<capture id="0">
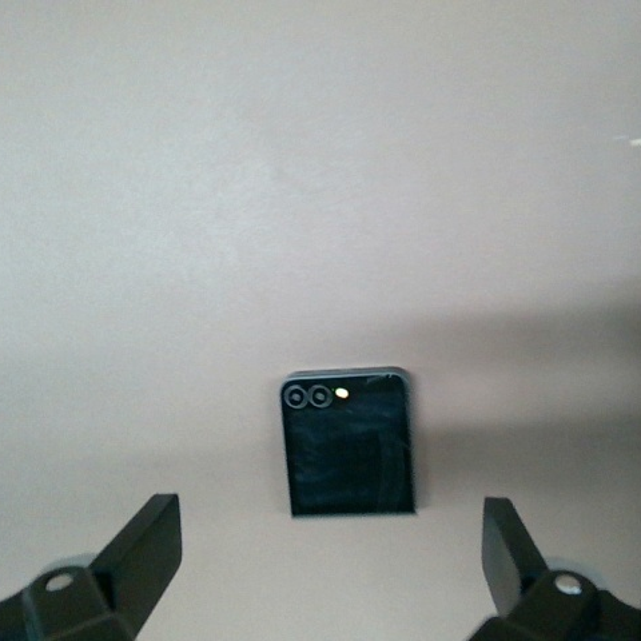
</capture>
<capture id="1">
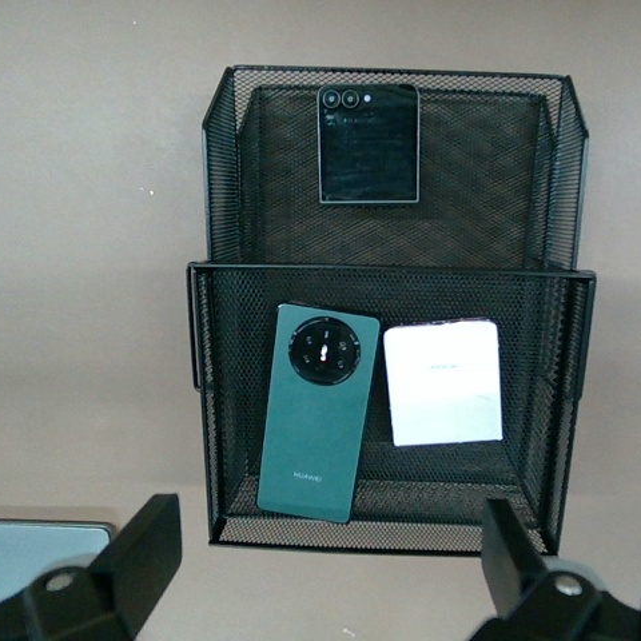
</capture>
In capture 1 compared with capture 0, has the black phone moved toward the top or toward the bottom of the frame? toward the top
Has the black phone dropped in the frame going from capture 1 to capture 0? yes
